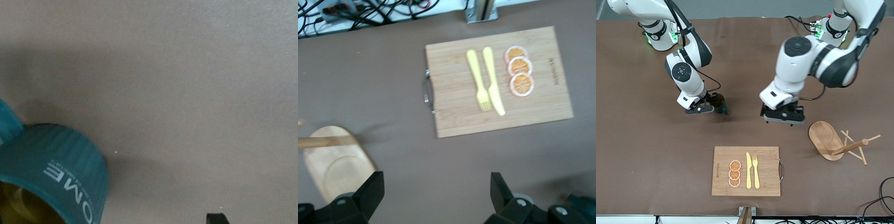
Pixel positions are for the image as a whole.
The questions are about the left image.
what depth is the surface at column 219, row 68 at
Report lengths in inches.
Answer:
9.0 inches.
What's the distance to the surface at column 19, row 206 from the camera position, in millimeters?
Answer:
244 millimeters.
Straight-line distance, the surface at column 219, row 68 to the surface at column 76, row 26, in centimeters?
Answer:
9.4 centimeters.
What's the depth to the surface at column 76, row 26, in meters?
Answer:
0.223 meters.
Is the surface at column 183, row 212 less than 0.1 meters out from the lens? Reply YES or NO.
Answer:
NO.
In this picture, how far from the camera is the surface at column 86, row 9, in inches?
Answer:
8.7 inches.
